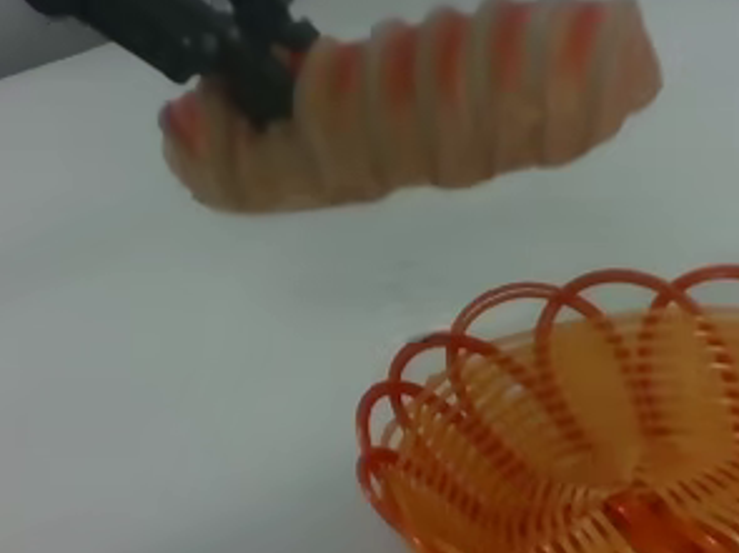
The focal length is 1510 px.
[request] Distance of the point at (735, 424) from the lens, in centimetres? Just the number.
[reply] 40.5
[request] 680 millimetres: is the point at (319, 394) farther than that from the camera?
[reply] No
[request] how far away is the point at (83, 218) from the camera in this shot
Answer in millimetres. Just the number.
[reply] 699
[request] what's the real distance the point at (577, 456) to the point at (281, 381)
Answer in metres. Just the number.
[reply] 0.136
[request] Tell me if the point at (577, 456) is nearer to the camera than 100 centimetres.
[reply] Yes
